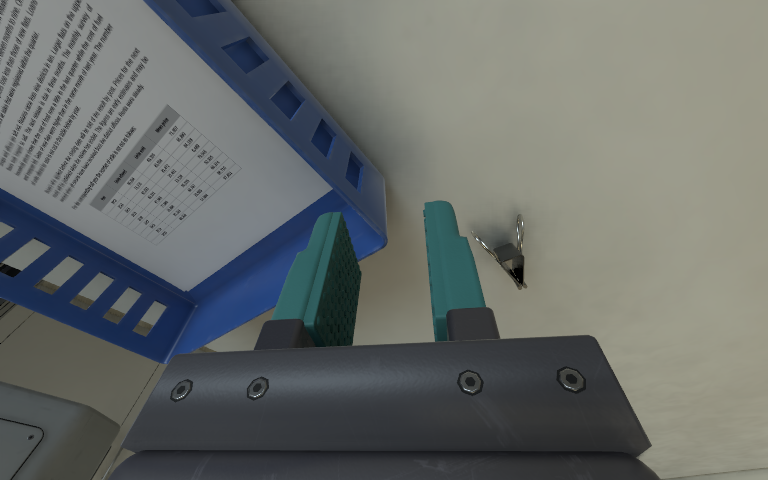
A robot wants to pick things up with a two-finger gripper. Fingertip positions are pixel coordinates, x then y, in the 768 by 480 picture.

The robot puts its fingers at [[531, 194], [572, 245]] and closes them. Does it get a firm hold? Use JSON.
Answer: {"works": false, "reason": "misses"}

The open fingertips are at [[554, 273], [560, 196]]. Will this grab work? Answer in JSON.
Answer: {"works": false, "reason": "misses"}

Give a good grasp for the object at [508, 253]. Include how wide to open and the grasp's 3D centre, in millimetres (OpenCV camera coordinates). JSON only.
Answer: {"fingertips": [[504, 210], [513, 281]], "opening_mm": 75, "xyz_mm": [94, 7, 229]}

